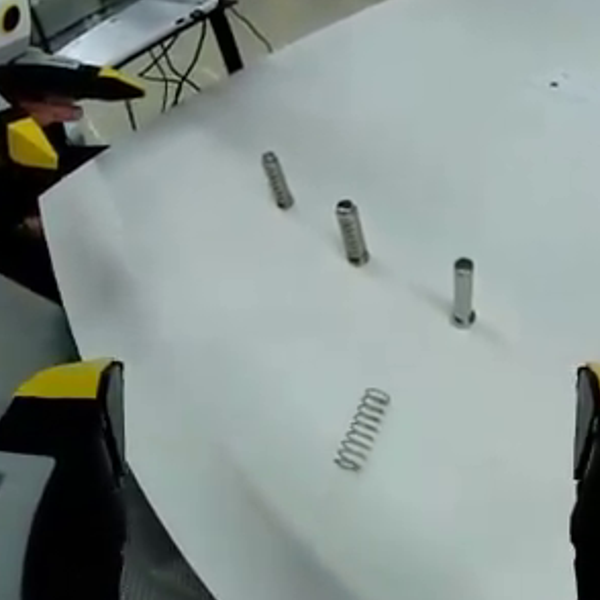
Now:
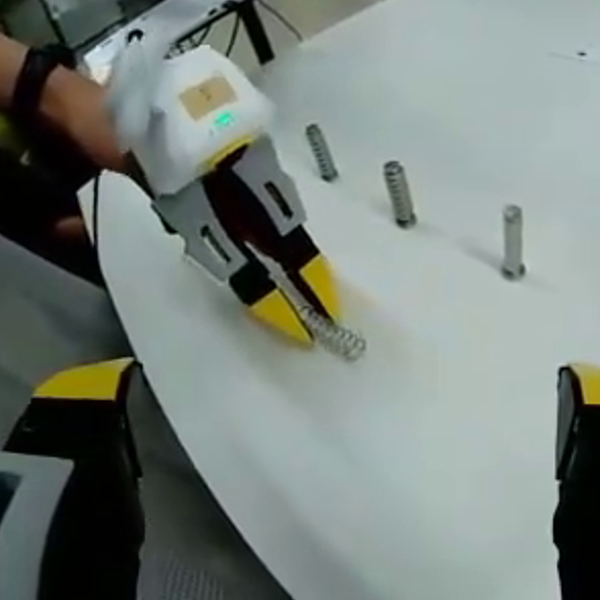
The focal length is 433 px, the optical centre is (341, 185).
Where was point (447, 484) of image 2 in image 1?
[386, 528]
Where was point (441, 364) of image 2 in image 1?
[385, 409]
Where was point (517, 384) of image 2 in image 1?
[459, 434]
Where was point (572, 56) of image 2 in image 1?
[543, 86]
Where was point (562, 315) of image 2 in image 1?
[509, 366]
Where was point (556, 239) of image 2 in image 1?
[509, 286]
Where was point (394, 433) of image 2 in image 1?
[336, 475]
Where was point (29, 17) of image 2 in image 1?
hidden
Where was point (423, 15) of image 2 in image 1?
[395, 32]
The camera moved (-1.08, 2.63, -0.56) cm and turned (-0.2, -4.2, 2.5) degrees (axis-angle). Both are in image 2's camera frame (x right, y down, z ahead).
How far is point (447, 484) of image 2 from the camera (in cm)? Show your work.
In image 1: (386, 528)
Lens distortion: too large to triangulate
Estimated depth ~ 18.3 cm
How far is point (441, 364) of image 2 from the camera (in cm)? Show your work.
In image 1: (385, 409)
Lens distortion: too large to triangulate
Estimated depth ~ 24.2 cm
